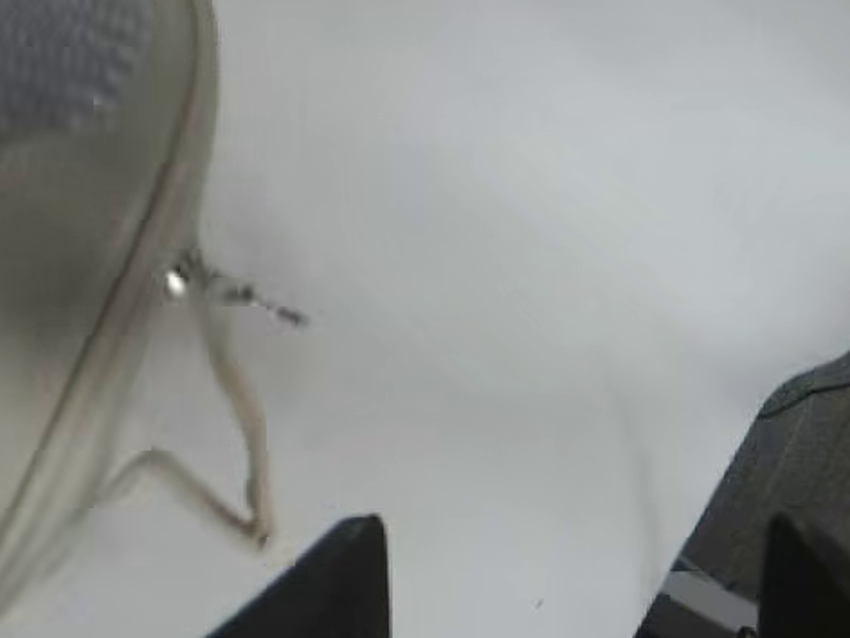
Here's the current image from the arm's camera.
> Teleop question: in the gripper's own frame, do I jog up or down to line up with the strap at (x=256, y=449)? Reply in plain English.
Move the gripper down.
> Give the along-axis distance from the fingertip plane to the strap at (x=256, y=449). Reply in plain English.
Approximately 15.5cm.
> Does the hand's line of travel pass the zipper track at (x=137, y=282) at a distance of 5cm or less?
no
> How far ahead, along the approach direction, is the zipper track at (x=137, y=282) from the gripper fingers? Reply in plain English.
Looks like 4.6cm.
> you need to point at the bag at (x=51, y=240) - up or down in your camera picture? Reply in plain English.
Camera frame says up.
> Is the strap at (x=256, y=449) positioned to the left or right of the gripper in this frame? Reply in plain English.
That's left.
